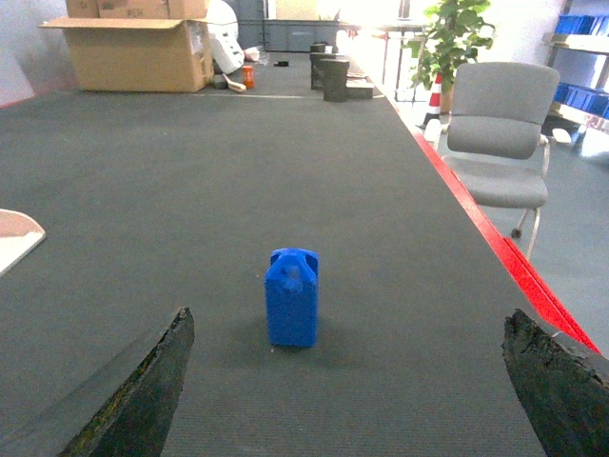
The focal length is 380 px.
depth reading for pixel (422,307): 0.42 m
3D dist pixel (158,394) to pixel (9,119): 1.34 m
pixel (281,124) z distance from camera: 1.05 m
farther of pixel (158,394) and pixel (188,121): pixel (188,121)
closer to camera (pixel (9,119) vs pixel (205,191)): pixel (205,191)
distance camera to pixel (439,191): 0.71 m
